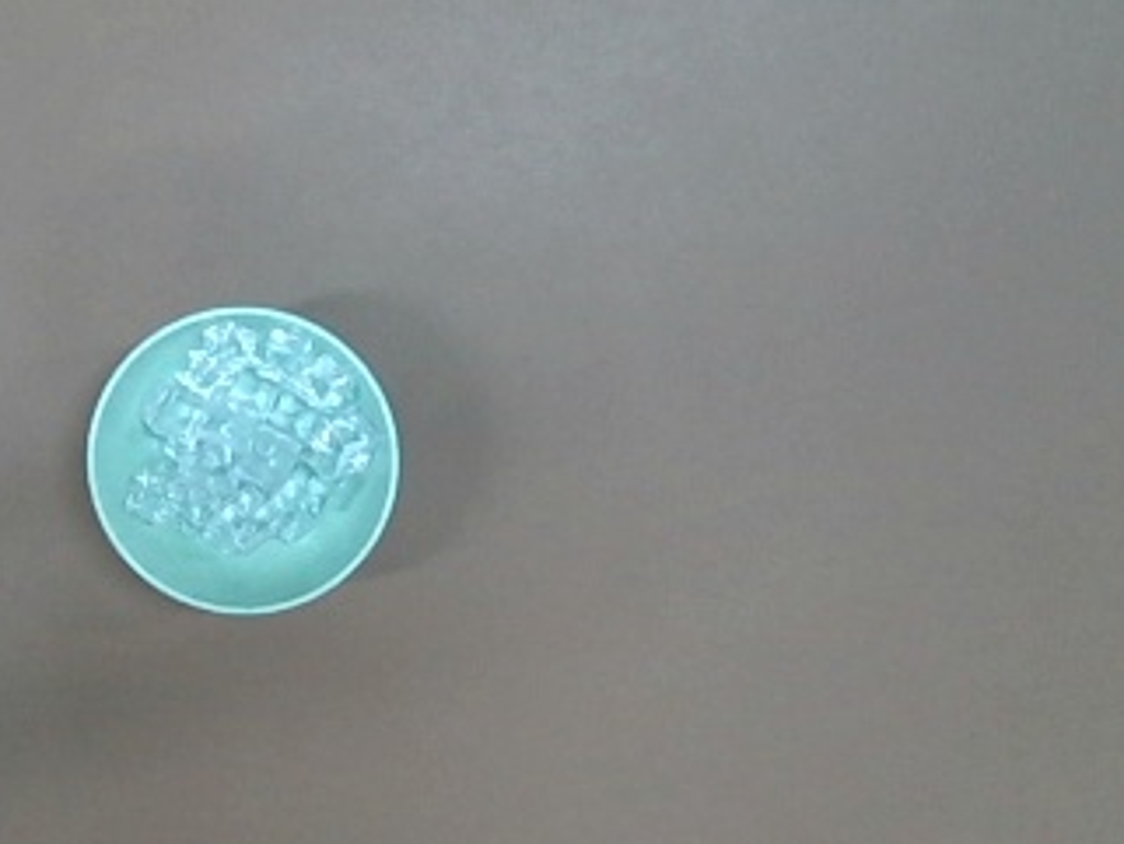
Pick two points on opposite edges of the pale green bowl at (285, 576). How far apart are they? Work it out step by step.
Real span ≈ 13.5 cm
Opposite edges: (89, 462), (397, 462)
Span in the image = 397 − 89 = 308 px
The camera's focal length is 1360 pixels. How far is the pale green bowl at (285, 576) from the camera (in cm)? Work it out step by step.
Depth = focal length × real span ÷ span in the image = 1360 × 13.5 ÷ 308 = 59.6 cm
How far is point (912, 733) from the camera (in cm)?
65.4
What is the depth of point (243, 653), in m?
0.644
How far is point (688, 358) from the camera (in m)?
0.632
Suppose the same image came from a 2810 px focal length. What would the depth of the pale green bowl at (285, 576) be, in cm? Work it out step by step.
Depth = focal length × real span ÷ span in the image = 2810 × 13.5 ÷ 308 = 123.2 cm
